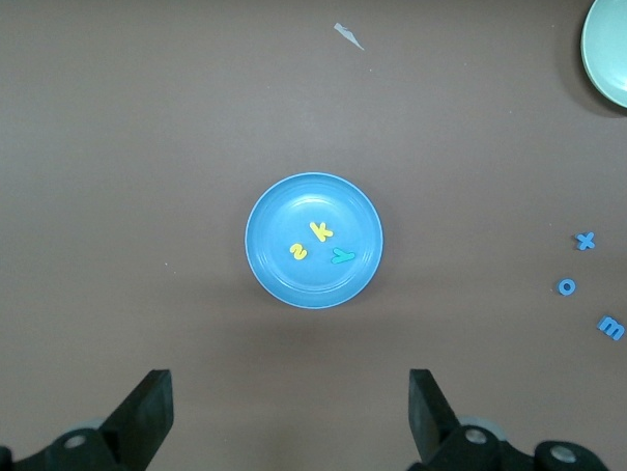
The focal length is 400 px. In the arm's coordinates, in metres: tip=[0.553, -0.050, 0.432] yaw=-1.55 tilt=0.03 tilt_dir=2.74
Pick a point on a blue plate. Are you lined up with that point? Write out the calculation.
Blue plate: pixel (312, 232)
Where the gripper would land: (314, 234)
Error right in the picture ≈ -0.003 m
Error up in the picture ≈ 0.002 m
Picture right, in the arm's axes = (cos(yaw), sin(yaw)) = (cos(-1.55), sin(-1.55)) = (0.021, -1.000)
Picture up, in the arm's axes = (-sin(yaw), cos(yaw)) = (1.000, 0.021)
Move = error right · picture right + error up · picture up = -0.003 · (0.021, -1.000) + 0.002 · (1.000, 0.021) = (0.002, 0.003) m
Target = tip + move = (0.553, -0.050) + (0.002, 0.003) = (0.555, -0.047) m
Length of the move = √(0.002² + 0.003²) = 0.004 m
Lined up (within 0.02 m)? 0.004 < 0.02, so yes
